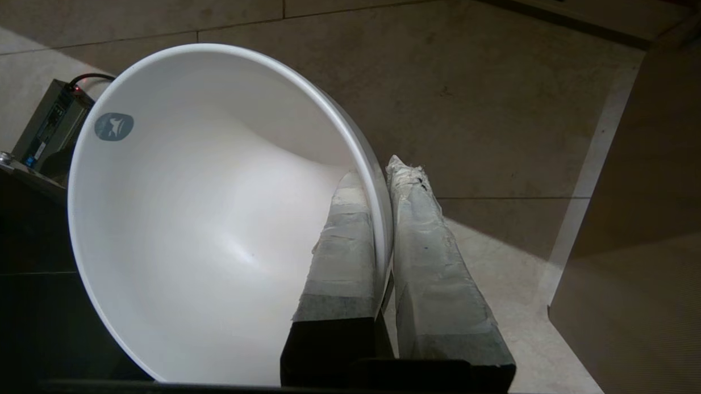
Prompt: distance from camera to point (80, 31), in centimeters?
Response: 79.7 centimeters

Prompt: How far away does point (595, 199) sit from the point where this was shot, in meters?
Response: 0.515 meters

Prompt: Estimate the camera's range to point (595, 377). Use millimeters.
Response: 385 millimeters

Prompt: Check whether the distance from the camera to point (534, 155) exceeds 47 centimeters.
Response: yes

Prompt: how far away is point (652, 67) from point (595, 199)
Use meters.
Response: 0.186 meters

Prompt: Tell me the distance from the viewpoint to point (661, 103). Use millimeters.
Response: 426 millimeters

